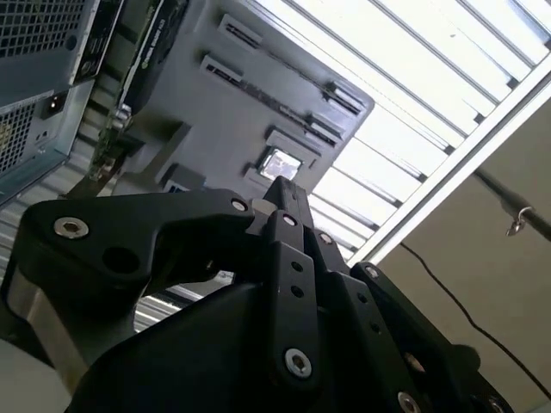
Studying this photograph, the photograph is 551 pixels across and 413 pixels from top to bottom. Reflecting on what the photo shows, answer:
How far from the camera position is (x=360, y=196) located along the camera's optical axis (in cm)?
38.6

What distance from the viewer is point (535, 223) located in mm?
471

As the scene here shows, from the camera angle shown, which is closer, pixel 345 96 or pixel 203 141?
pixel 345 96

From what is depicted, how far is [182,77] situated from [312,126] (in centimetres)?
12.7

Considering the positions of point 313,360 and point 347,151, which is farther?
point 347,151

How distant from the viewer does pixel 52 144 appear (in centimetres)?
33.6

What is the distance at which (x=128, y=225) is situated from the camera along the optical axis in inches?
3.09

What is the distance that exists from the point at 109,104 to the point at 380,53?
0.263 meters

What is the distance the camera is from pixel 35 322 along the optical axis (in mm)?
70

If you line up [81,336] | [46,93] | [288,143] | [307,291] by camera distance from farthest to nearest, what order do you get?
[288,143] > [46,93] > [307,291] > [81,336]

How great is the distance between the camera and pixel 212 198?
0.351ft

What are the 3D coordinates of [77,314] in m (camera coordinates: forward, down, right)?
(0.066, 0.021, -0.039)

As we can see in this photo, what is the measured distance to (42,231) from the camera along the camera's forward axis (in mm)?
65

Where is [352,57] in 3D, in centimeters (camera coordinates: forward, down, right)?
(31.0, -13.6, 7.1)

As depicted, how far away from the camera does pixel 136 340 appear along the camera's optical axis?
6.0 centimetres

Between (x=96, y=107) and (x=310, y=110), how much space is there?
21.1cm

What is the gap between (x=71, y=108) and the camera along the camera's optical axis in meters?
0.327

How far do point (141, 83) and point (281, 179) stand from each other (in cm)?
15.7

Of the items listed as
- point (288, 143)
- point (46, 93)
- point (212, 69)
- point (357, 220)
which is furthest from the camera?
point (357, 220)

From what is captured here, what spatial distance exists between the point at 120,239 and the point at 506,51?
36.9 cm

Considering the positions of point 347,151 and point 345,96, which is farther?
point 347,151

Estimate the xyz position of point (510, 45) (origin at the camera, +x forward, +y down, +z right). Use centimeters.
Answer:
(30.4, -14.5, 21.2)

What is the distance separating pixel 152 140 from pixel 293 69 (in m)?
0.157
